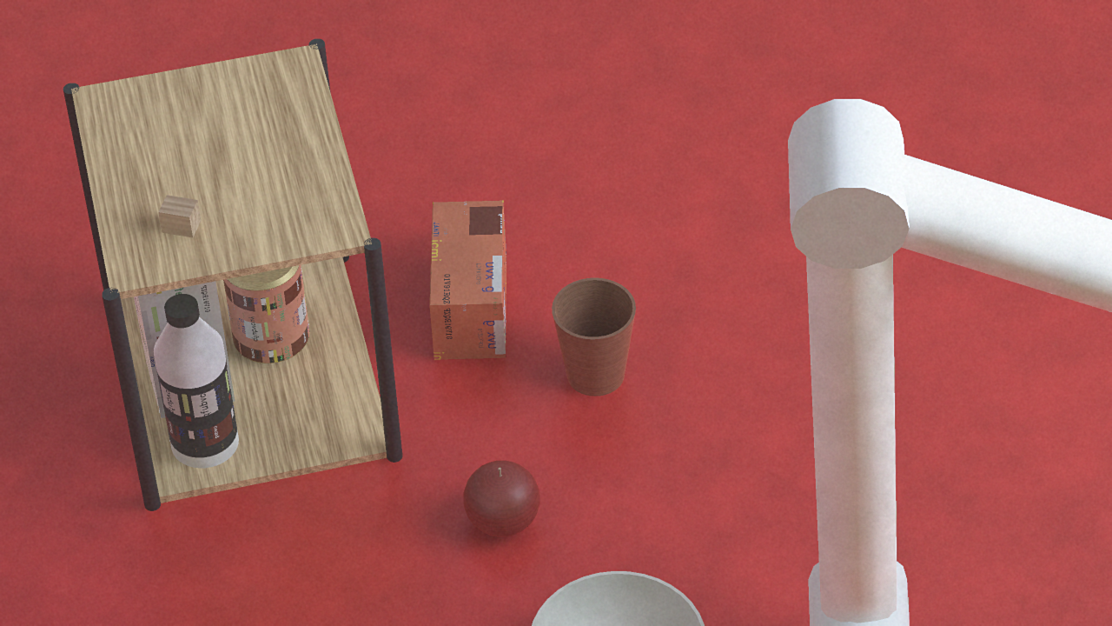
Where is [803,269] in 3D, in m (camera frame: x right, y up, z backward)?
(0.243, 0.042, -2.984)

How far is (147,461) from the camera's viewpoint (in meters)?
2.75

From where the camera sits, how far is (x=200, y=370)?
8.949ft

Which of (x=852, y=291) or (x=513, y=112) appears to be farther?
(x=513, y=112)

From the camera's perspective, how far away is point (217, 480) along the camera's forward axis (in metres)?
2.81

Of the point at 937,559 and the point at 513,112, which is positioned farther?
the point at 513,112

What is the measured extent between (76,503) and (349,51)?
0.65 meters

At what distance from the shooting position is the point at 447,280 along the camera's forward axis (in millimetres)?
2881

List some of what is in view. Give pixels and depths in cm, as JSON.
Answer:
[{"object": "block", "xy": [179, 216], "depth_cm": 262.3}, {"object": "box", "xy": [468, 280], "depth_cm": 288.0}]

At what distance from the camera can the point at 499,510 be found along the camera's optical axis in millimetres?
2723

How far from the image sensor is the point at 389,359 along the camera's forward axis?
2.73m

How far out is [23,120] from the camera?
3162mm

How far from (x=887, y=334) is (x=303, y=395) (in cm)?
77.3

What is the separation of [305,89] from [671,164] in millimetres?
477

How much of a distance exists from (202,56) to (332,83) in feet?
0.48

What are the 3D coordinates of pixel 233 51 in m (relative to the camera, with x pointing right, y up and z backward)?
(-0.342, 0.277, -3.225)

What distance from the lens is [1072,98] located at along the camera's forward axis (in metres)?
3.14

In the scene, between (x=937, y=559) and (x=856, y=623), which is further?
(x=937, y=559)
